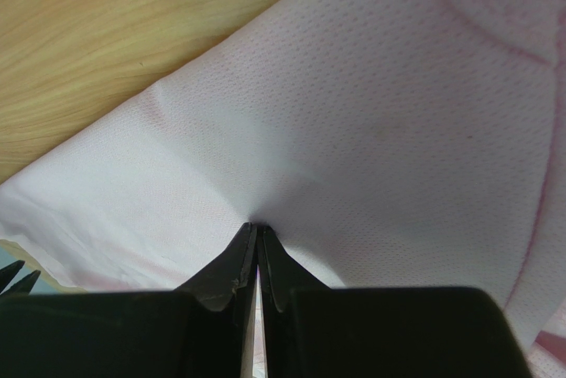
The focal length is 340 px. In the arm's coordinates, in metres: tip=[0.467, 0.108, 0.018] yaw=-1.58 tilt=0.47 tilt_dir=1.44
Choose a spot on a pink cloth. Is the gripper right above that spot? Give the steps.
Pink cloth: pixel (379, 125)
Going straight down, the gripper lands at: (258, 226)
Gap right in the image ≈ 0.036 m
Gap up in the image ≈ 0.068 m
Image right, in the arm's axes = (cos(yaw), sin(yaw)) = (cos(-1.58), sin(-1.58)) = (-0.009, -1.000)
Image up, in the arm's axes = (-sin(yaw), cos(yaw)) = (1.000, -0.009)
Move = gap right · image right + gap up · image up = 0.036 · (-0.009, -1.000) + 0.068 · (1.000, -0.009) = (0.068, -0.037) m
Goal = tip + move = (0.467, 0.108) + (0.068, -0.037) = (0.535, 0.071) m
Length of the move = √(0.068² + (-0.037)²) = 0.077 m
Lined up (within 0.02 m)? 0.077 ≥ 0.02, so no
